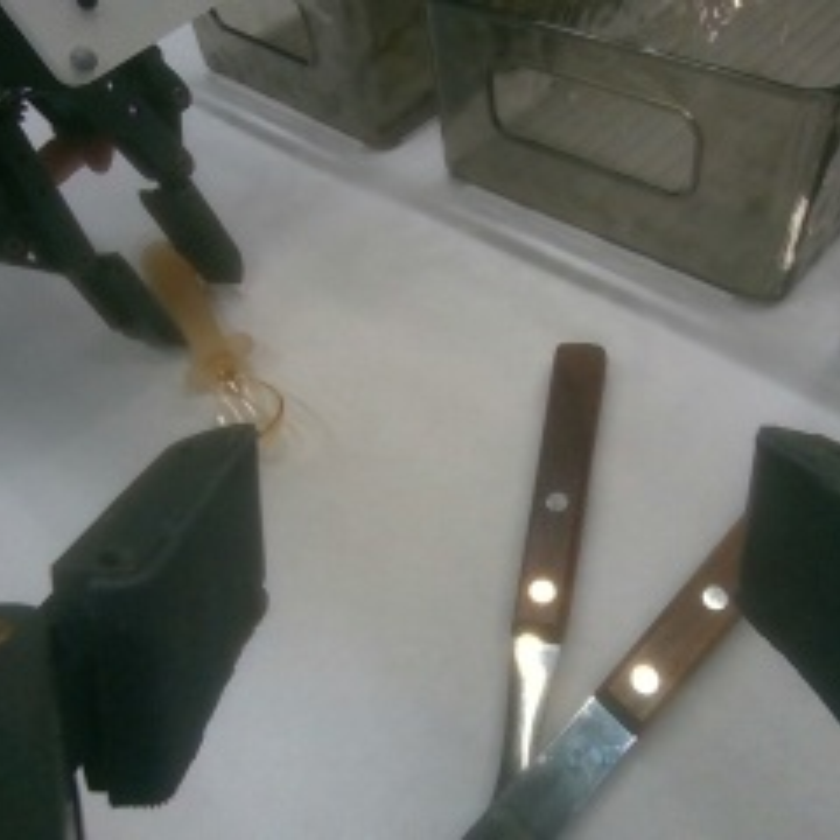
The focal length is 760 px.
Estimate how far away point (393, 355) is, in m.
0.263
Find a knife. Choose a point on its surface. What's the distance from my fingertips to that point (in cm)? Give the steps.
Where the fingertips would meet: pixel (493, 464), depth ≈ 11.2 cm
Knife: pixel (554, 785), depth ≈ 16.5 cm
Forward = object depth - fingertip depth = 16.5 - 11.2 = 5.3 cm
Right of the fingertips ≈ 1.8 cm
Down from the fingertips ≈ 7.3 cm
Total distance = √(forward² + right² + down²) = √(5.3² + 1.8² + 7.3²) = 9.2 cm
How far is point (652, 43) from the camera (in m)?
0.374
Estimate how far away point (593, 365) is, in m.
0.235
